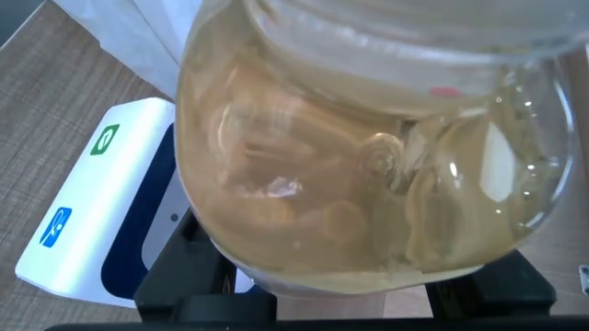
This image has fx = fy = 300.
### Can you measure the point at (39,101) to the point at (60,107) (millimetres)?
9 mm

### Estimate the distance from the camera to the point at (132,132).
A: 152 mm
B: 86 mm
A

### Judging from the image, how far is the point at (38,220) from the point at (60,17)?
A: 15 mm
B: 58 mm
C: 114 mm
D: 29 mm
C

### Could you work out the distance between the point at (132,132) and the point at (20,98)?
A: 30 mm
B: 64 mm
B

### Please tell me the depth of the point at (38,220) as seen from the camera.
A: 158 mm
B: 91 mm
A

### How far off is the point at (60,17) from whoever took this picture?
A: 169 mm
B: 621 mm
C: 261 mm
D: 402 mm
A

